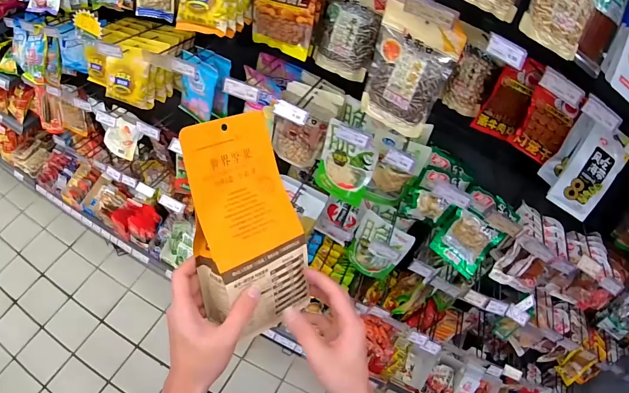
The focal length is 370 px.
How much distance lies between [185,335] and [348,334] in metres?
0.163

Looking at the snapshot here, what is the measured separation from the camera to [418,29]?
70.2 cm

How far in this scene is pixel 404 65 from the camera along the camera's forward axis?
2.466ft

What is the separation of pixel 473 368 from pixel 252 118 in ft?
5.313

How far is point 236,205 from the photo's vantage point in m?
0.375

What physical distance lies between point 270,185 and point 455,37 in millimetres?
531

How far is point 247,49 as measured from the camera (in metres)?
1.046

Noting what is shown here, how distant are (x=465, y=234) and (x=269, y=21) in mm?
792

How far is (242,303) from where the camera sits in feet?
1.160

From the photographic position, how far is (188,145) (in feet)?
1.085

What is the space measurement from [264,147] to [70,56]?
1153 mm

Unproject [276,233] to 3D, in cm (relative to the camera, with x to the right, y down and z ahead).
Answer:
(-3.9, 3.9, 38.7)

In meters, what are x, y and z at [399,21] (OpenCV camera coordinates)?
(0.200, -0.356, 0.716)

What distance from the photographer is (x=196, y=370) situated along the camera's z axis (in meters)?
0.324

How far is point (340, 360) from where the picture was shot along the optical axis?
350mm

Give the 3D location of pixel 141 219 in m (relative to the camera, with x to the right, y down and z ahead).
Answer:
(-0.722, 0.100, 1.453)

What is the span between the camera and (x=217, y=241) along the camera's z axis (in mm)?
348

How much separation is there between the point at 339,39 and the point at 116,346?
1450 millimetres
